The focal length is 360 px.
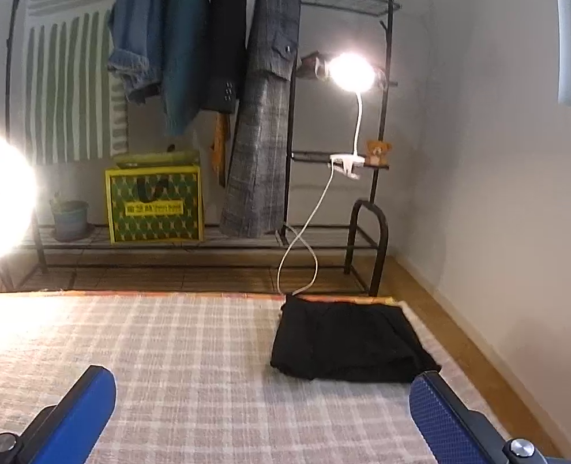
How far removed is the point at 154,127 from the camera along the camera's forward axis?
123.0cm

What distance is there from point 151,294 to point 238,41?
2.352ft

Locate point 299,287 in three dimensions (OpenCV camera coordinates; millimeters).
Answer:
(59, 230, 1459)

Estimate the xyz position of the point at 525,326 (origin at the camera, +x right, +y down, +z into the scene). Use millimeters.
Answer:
(859, 312, 1017)

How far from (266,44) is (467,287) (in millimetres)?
1215

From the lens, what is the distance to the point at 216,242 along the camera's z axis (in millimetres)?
1286

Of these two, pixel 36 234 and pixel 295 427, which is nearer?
pixel 295 427

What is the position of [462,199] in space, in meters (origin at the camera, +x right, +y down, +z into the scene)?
(0.796, -0.155, 1.450)

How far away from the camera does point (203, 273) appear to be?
1464 millimetres

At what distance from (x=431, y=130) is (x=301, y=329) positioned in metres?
1.476

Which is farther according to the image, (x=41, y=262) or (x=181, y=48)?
(x=41, y=262)

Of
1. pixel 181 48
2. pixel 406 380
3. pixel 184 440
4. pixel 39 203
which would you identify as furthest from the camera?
pixel 39 203

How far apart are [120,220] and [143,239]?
0.357 feet

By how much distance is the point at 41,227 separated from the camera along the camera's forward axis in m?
1.276

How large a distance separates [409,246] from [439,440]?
1.874 metres

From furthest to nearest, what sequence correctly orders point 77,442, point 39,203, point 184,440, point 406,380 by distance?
point 39,203
point 406,380
point 184,440
point 77,442

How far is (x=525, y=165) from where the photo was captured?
1080 mm

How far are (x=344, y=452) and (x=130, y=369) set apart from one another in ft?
1.185

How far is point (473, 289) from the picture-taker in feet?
4.360

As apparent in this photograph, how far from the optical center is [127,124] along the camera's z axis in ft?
3.794

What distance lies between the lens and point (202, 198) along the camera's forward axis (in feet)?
3.920

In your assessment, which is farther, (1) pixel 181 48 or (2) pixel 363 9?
(2) pixel 363 9

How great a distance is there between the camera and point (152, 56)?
2.838 feet
